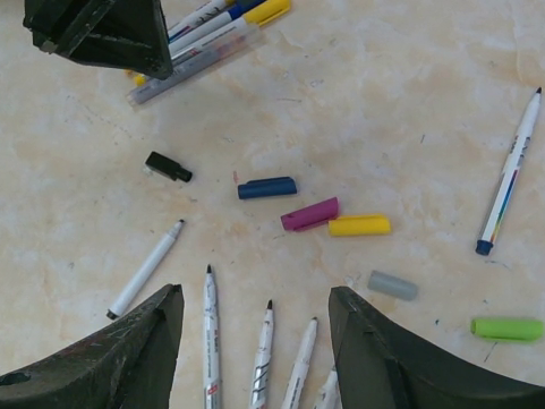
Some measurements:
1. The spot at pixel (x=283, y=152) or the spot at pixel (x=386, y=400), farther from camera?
The spot at pixel (x=283, y=152)
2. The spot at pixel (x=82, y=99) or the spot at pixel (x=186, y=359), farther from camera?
The spot at pixel (x=82, y=99)
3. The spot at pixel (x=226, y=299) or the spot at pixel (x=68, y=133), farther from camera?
The spot at pixel (x=68, y=133)
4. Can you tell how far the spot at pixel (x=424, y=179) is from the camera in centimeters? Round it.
Roughly 32 centimeters
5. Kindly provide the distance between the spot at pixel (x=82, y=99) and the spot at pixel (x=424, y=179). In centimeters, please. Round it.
Roughly 27 centimeters
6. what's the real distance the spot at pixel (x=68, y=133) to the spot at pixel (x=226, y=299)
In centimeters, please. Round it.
Roughly 19 centimeters
